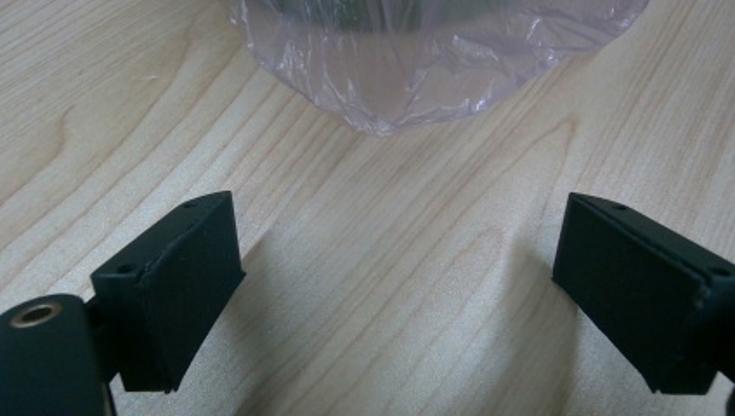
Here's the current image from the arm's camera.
Find a plastic bag. Give the pixel, then the depth in cm. Don't guess: give NOT_FOUND if it isn't shown. Answer: (416, 78), 11.7 centimetres
